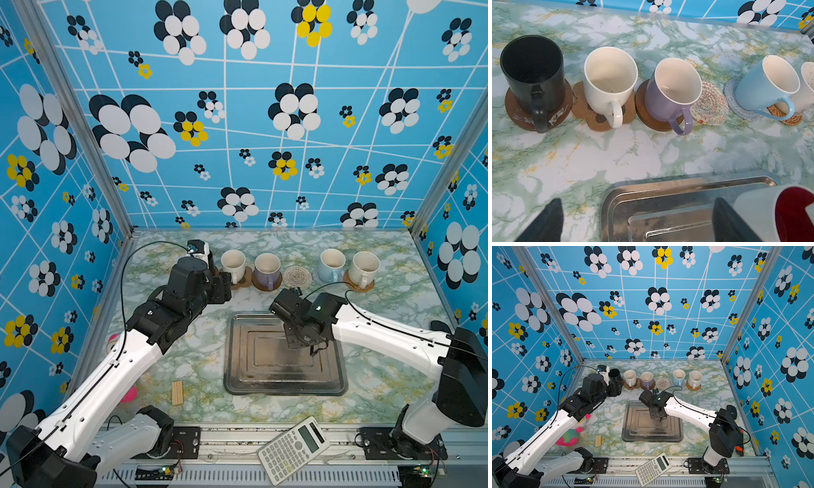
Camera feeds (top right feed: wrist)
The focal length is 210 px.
Q1. Where along the depth axis is the bare cream crocheted coaster at (709, 105), counting from the camera?
A1. 0.463 m

Q2. Does the bare cream crocheted coaster at (709, 105) appear on the left or right relative to the tool tip?
A2. right

